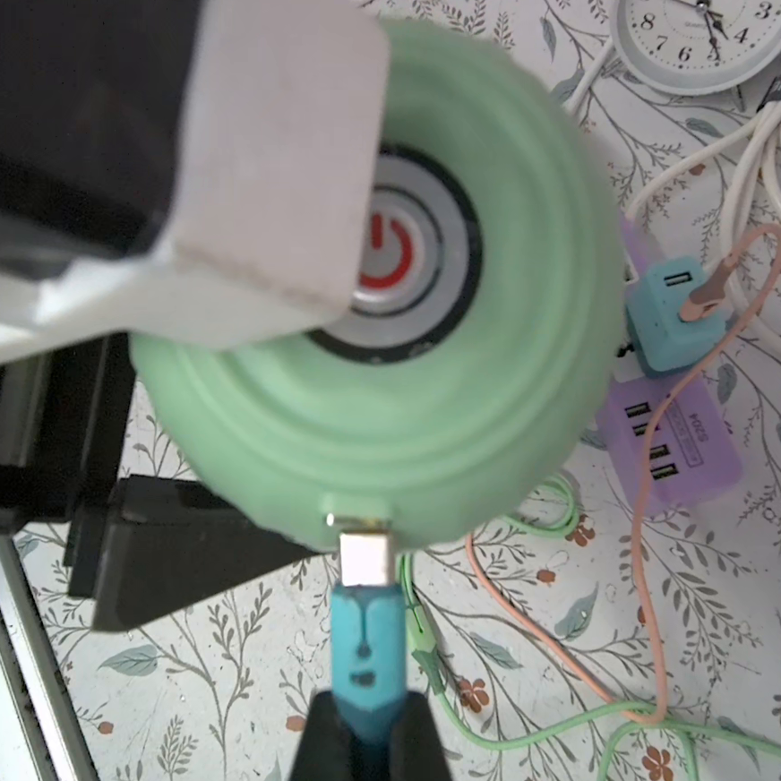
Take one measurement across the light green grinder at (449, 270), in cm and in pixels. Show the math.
Physical span ≈ 6.6 cm
Edge pixels: (254, 520), (569, 118)
Apparent span = √((569 - 254)² + (520 - 118)²) = 511 px
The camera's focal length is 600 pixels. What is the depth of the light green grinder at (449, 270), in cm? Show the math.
Distance = focal length × physical span / apparent span = 600 × 6.6 / 511 = 7.7 cm
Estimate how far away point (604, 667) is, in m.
0.300
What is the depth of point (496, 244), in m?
0.078
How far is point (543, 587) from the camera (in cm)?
31.6
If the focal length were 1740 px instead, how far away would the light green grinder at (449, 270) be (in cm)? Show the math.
Distance = focal length × physical span / apparent span = 1740 × 6.6 / 511 = 22.5 cm
